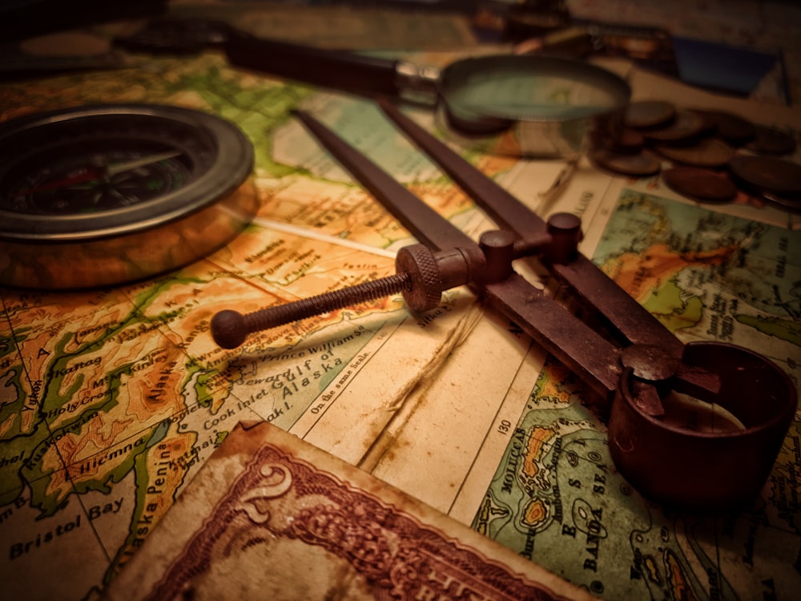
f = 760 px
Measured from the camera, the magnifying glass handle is 28.8 centimetres away.
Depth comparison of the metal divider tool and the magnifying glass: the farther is the magnifying glass.
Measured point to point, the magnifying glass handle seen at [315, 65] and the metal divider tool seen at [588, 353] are 17.8 centimetres apart.
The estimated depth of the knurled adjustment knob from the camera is 17.1 centimetres.
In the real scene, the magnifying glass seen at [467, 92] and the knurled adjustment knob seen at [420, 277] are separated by 11.7 centimetres, point to point.
